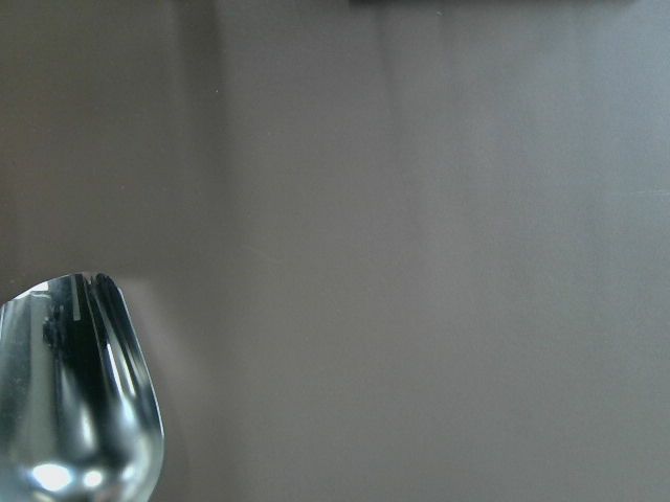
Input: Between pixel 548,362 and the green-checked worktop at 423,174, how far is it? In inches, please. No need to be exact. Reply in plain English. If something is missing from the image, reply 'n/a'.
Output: n/a
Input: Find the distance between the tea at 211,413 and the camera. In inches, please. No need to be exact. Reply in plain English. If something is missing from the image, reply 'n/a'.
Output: n/a
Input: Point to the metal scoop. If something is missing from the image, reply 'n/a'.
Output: 73,408
